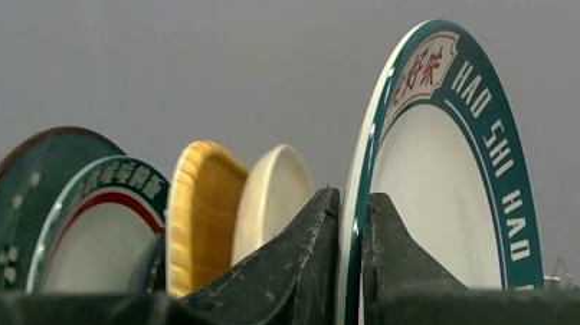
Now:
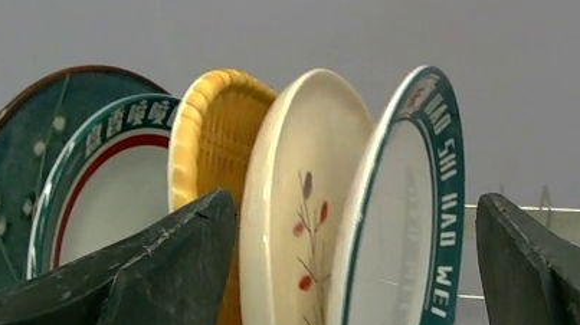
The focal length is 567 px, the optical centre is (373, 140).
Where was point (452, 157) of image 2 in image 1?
hidden
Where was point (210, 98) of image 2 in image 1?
[199, 165]
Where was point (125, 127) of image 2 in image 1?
[99, 185]
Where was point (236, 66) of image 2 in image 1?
[172, 128]
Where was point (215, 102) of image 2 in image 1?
[201, 169]
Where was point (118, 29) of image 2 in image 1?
[55, 84]
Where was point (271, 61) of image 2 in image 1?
[207, 125]
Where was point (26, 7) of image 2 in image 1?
out of view
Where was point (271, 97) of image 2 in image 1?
[235, 164]
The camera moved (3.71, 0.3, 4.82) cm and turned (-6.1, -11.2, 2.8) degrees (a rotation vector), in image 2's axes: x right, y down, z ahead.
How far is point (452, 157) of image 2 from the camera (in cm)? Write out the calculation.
Match in image 1: hidden, so can't triangulate
Estimated depth ~ 33.4 cm
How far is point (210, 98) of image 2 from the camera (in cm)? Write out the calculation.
Match in image 1: (199, 165)
Lens distortion: small
Corrected for the turn = (199, 165) rotated by (6.1, 11.2, -2.8) degrees = (315, 110)
Disparity in x = 315 - 210 = 105 px
Pixels from centre = 315 - 373 = -58 px
Depth = (focal length * move right - pixels from centre * move ahead) / disparity = (567 * 3.71 - (-58) * 4.82) / 105 = (2103.57 - (-279.56)) / 105 = 2383.13 / 105 = 22.7 cm
